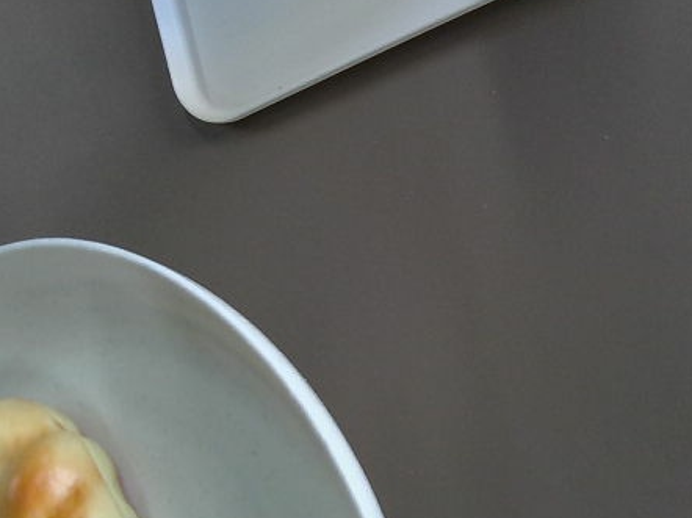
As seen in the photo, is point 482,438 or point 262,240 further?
point 262,240

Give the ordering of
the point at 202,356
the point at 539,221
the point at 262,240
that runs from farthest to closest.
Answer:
the point at 262,240
the point at 539,221
the point at 202,356

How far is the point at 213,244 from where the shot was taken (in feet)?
1.398

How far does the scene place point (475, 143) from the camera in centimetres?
36.0

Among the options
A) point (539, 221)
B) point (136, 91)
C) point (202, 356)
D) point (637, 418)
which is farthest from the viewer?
point (136, 91)

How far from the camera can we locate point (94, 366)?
0.638 ft

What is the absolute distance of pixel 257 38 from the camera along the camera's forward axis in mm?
413

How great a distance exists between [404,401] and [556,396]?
0.253ft

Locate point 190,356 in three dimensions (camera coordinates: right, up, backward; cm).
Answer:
(-3.7, -2.3, -17.2)

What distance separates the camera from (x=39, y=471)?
0.189 meters

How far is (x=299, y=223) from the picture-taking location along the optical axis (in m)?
0.401

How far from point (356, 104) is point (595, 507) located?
23.4cm

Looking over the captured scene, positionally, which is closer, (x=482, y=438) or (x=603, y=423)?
(x=603, y=423)

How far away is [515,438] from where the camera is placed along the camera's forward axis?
0.347 meters

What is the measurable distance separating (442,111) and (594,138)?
0.075 metres

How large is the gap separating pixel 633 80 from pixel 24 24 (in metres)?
0.390

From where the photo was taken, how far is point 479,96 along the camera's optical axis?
359 millimetres

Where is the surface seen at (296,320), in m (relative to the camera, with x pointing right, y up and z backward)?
(-0.027, -0.034, -0.401)

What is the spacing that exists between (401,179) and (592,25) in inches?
4.47

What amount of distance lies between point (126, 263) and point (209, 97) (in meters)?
0.273

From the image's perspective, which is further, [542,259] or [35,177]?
[35,177]

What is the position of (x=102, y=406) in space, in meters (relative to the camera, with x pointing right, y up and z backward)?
(-0.067, -0.040, -0.197)

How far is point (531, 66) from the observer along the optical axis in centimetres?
34.9
